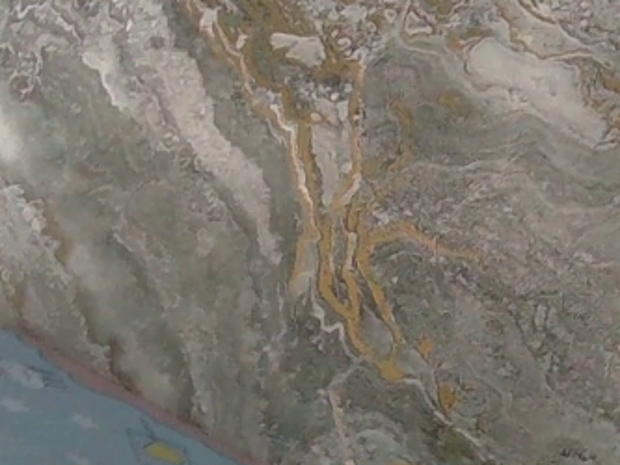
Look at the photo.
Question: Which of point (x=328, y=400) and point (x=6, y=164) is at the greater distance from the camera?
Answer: Point (x=6, y=164)

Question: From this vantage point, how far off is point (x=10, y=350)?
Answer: 18.5 centimetres

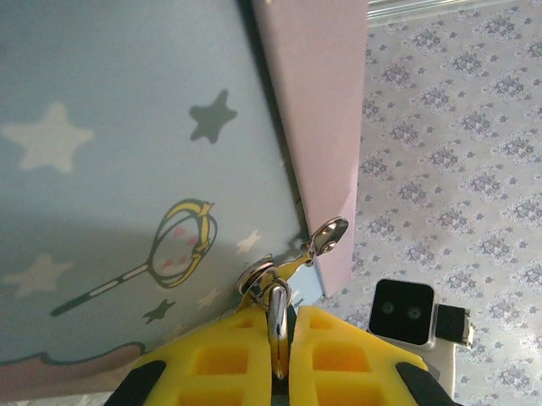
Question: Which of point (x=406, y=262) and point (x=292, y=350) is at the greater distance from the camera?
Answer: Point (x=406, y=262)

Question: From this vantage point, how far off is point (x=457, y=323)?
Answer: 21.7 centimetres

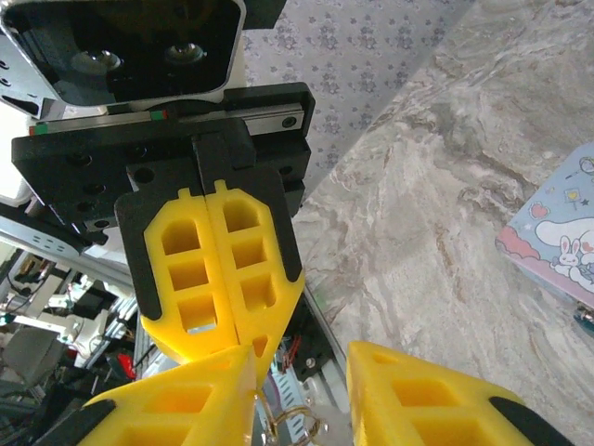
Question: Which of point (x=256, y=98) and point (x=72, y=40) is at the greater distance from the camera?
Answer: Point (x=256, y=98)

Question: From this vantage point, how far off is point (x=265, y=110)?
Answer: 13.9 centimetres

